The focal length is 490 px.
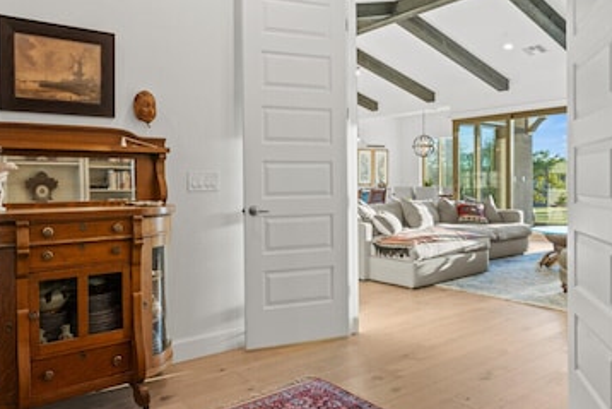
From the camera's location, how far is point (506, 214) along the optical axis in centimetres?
833

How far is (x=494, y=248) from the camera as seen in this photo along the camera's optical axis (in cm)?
700

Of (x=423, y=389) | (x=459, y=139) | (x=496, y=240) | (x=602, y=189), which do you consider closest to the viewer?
(x=602, y=189)

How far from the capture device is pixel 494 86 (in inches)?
370

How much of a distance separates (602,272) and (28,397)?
90.6 inches

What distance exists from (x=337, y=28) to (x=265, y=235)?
1.54m

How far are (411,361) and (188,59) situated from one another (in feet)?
7.58

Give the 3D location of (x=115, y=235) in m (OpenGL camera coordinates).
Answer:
(-0.91, -0.14, -2.28)

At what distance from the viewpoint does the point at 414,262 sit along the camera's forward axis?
5176 millimetres

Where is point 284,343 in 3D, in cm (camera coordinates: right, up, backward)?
(-15, -91, -331)

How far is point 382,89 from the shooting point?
11.3 meters

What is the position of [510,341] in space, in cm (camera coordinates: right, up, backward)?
(138, -92, -350)

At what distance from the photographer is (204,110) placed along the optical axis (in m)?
3.12

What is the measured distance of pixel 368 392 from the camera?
2.61m

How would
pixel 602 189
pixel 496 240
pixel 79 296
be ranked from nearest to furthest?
pixel 602 189 < pixel 79 296 < pixel 496 240

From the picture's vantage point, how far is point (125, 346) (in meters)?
2.33

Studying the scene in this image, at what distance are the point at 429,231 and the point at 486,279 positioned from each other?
83 centimetres

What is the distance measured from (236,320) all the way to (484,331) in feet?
5.97

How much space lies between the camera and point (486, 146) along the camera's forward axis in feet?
34.0

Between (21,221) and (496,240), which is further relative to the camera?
(496,240)

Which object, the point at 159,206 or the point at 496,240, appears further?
the point at 496,240

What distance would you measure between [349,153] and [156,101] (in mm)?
1420

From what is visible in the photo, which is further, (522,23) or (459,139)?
(459,139)
